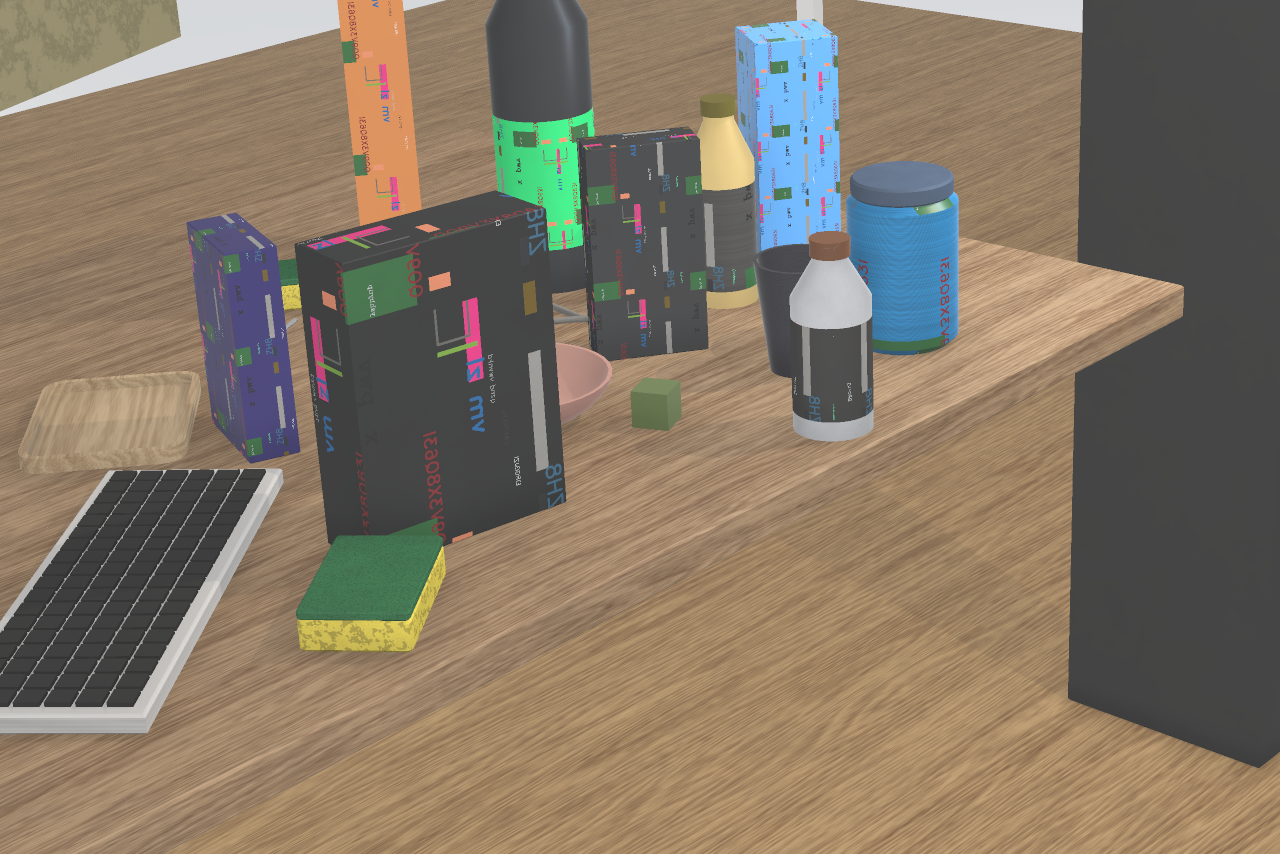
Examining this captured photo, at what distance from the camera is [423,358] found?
1.543m

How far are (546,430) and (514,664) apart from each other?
20.0cm

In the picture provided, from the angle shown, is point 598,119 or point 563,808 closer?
point 563,808

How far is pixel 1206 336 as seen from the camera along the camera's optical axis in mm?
2892

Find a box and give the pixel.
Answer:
(643, 242)

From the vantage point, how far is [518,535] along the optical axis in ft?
5.276

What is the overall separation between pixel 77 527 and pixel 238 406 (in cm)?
17.4

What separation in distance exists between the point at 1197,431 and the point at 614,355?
4.160 ft

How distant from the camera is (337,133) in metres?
6.157

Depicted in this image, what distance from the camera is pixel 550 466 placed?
163.6cm

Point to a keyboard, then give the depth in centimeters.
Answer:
(126, 598), 151.1 centimeters

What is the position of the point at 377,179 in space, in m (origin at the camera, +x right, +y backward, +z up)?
(-0.223, -1.995, 0.210)

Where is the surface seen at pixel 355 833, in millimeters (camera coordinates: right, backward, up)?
(-365, -3018, -522)

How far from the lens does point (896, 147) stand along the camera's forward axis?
577.1 centimetres

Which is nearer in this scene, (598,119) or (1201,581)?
(1201,581)

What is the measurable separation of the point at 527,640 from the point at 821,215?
66.7 cm

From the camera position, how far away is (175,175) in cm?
587.0

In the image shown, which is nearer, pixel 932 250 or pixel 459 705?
pixel 932 250

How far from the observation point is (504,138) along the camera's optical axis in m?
2.025
